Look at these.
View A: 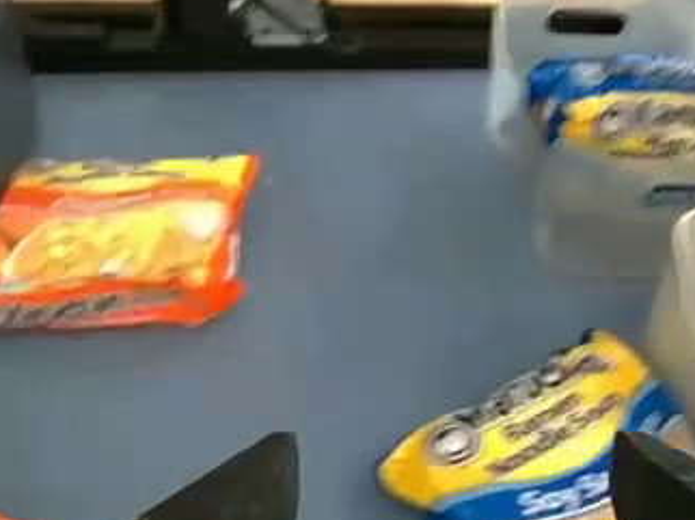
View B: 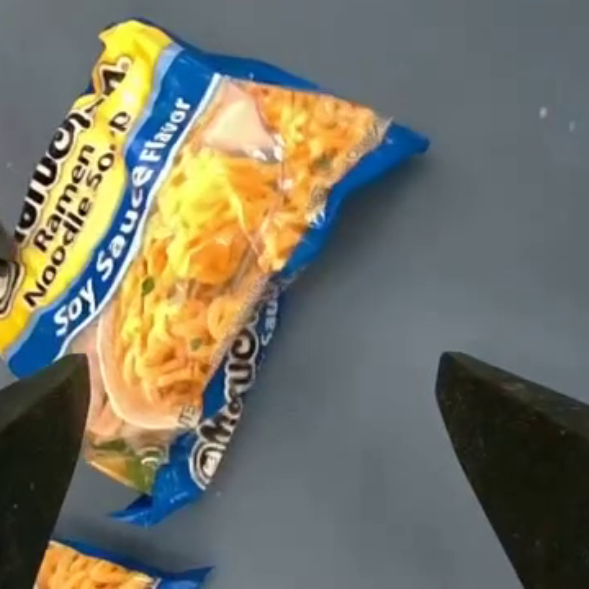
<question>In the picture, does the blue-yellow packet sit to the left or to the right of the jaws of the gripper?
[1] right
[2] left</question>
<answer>[2] left</answer>
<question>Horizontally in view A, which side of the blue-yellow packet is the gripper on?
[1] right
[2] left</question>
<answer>[2] left</answer>
